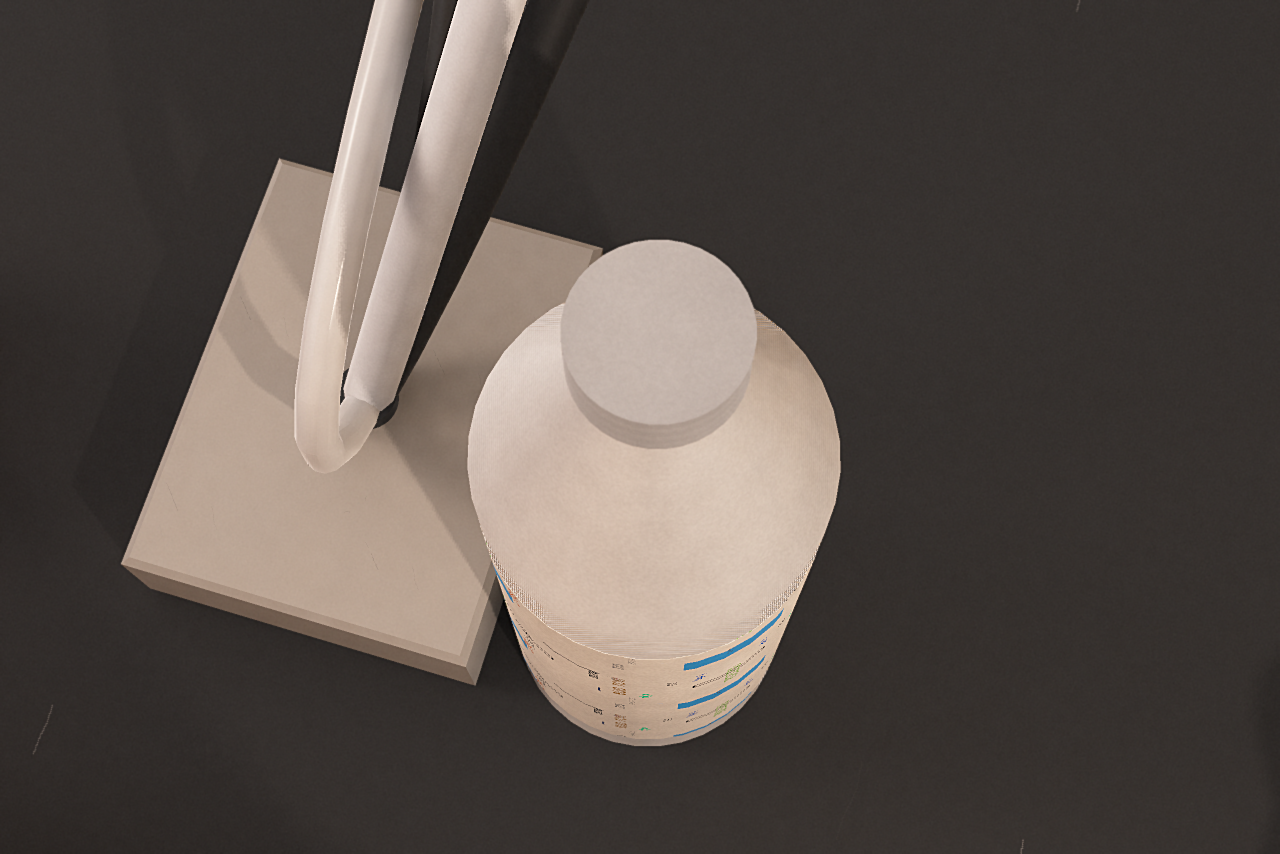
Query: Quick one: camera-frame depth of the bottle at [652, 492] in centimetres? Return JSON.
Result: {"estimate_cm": 30.2}
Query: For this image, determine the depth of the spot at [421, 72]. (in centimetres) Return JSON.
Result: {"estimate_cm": 53.6}
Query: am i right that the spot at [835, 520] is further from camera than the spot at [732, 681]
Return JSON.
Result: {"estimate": true}
